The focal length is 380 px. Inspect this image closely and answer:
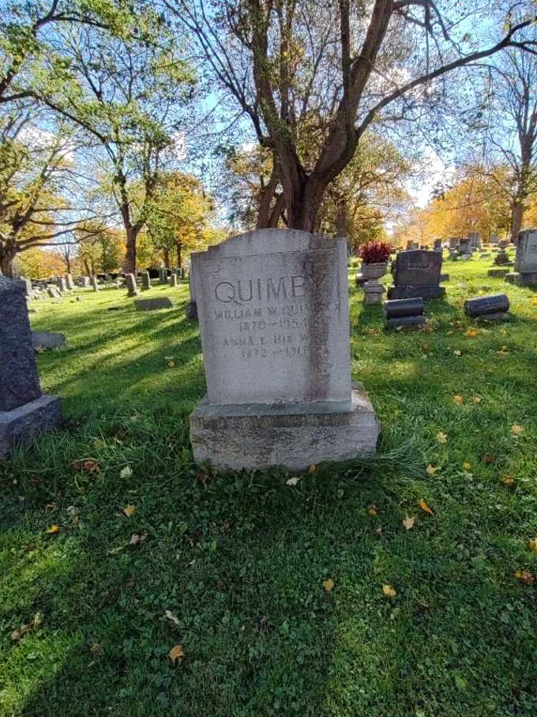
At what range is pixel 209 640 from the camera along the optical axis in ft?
6.61

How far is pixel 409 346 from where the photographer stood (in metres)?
6.34

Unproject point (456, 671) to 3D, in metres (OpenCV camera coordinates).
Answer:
(0.89, 1.48, 1.82)

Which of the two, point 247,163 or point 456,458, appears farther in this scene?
point 247,163

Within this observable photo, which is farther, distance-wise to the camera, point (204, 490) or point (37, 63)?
point (37, 63)

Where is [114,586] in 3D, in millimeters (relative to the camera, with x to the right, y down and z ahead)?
(-960, 1412, 2359)

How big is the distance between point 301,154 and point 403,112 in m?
2.67

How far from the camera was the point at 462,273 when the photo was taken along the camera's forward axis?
14031 mm

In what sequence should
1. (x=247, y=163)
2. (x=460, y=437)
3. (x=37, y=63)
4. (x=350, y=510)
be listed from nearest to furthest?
(x=350, y=510) → (x=460, y=437) → (x=37, y=63) → (x=247, y=163)

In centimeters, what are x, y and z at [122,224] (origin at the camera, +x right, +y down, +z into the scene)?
(-863, -790, 2223)

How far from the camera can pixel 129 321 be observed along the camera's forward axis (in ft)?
36.1

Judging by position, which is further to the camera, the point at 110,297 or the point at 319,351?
the point at 110,297

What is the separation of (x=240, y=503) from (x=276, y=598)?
800 millimetres

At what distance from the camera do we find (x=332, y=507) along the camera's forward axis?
2.83 metres

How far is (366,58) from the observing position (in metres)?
7.34

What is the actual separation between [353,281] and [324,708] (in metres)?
14.9

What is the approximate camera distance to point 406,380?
4900 mm

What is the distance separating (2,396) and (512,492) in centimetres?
460

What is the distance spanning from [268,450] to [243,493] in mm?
392

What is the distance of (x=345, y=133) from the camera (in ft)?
27.0

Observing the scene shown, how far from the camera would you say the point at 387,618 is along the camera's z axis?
2.09m

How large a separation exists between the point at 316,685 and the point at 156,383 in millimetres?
4292

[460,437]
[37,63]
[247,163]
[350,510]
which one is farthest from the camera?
[247,163]
